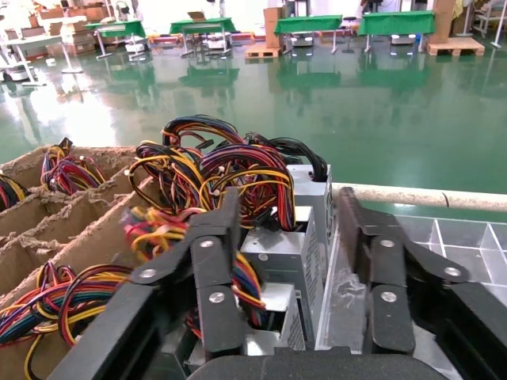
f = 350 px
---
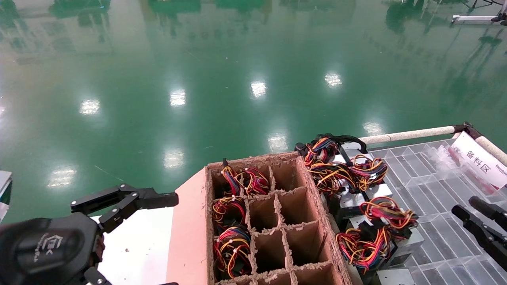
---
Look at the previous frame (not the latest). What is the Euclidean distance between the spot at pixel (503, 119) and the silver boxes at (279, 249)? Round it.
365 cm.
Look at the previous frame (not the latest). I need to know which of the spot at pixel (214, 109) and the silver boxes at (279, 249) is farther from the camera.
The spot at pixel (214, 109).
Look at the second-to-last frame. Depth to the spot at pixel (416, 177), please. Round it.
233 cm.
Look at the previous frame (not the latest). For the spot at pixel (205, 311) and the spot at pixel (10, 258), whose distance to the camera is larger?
The spot at pixel (10, 258).
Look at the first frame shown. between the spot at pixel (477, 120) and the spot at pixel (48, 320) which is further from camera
The spot at pixel (477, 120).
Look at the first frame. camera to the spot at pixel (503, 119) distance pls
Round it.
308 cm.
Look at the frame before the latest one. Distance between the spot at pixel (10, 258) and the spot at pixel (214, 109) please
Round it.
366 cm.
